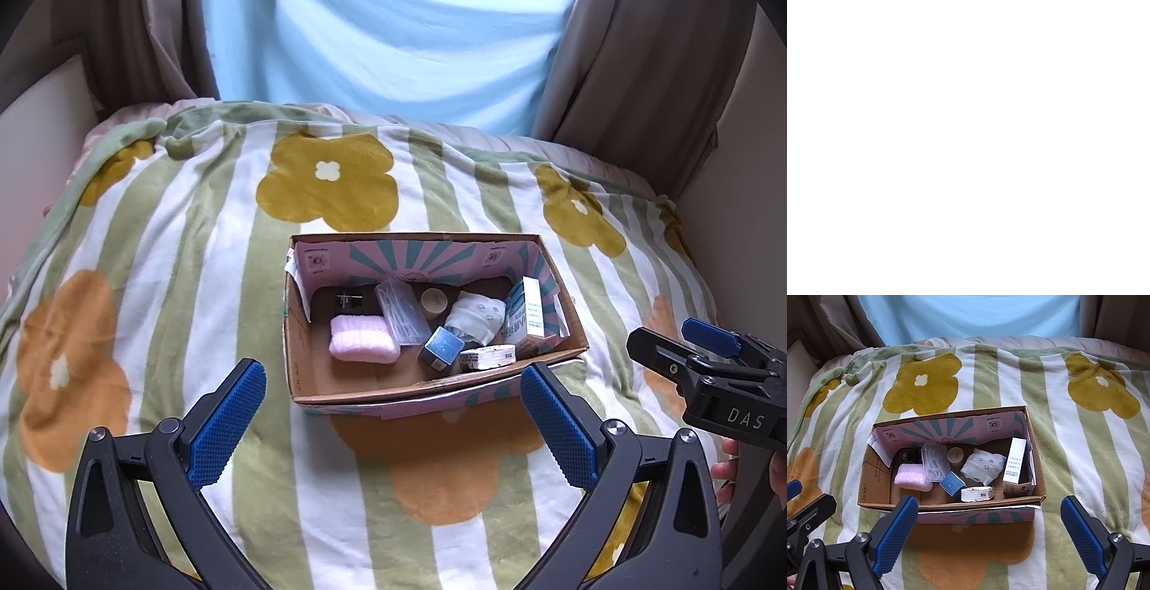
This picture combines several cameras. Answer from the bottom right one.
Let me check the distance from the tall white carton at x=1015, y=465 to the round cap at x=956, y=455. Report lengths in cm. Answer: 12.7 cm
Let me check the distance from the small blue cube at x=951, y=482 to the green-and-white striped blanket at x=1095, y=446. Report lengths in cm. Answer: 31.9 cm
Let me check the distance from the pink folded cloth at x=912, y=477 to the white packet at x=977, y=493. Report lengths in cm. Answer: 14.0 cm
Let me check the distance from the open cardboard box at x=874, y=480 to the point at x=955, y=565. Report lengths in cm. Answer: 22.5 cm
